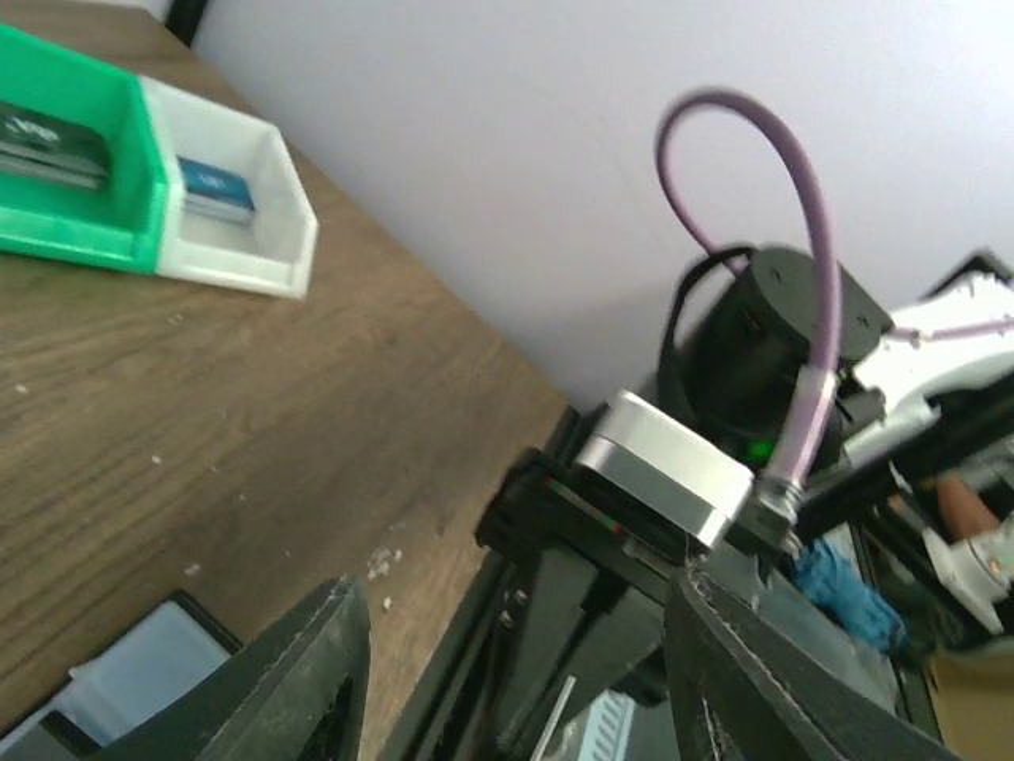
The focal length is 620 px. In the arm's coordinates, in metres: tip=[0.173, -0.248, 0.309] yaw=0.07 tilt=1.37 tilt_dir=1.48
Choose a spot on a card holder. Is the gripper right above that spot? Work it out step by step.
Card holder: at (135, 698)
Where the gripper would land: below the picture
Error right in the picture ≈ -0.017 m
Error up in the picture ≈ 0.085 m
Picture right, in the arm's axes = (cos(yaw), sin(yaw)) = (cos(0.07), sin(0.07)) = (0.998, 0.070)
Picture up, in the arm's axes = (-sin(yaw), cos(yaw)) = (-0.070, 0.998)
Move = error right * picture right + error up * picture up = -0.017 * (0.998, 0.070) + 0.085 * (-0.070, 0.998) = (-0.023, 0.084) m
Target = tip + move = (0.173, -0.248) + (-0.023, 0.084) = (0.150, -0.164) m
Length of the move = sqrt((-0.023)^2 + 0.084^2) = 0.087 m
Lined up (within 0.02 m)? 0.087 >= 0.02, so no
